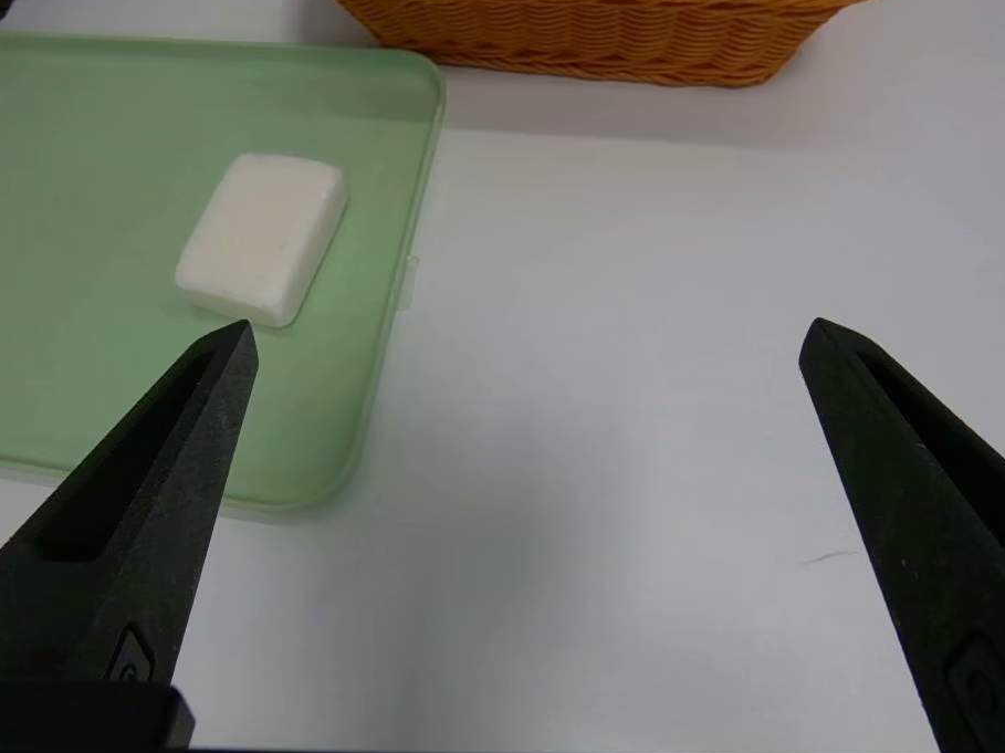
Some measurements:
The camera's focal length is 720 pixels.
Input: Which side edge, right or left, would the white sponge-like block at 260,240 leave the frame through if it took the longest horizontal path out?
Output: right
Input: If this picture were projected onto a screen, which side would the white sponge-like block at 260,240 be on for the audience in front: left or right?
Output: left
